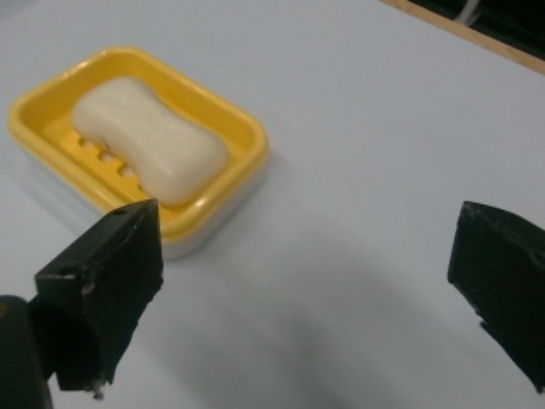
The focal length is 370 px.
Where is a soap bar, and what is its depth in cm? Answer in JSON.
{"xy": [174, 155], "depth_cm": 18.8}
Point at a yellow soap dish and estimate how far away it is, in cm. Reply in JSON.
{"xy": [41, 111], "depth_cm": 21.4}
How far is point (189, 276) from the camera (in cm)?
19.8
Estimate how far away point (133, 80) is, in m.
0.215
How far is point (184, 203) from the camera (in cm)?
18.9
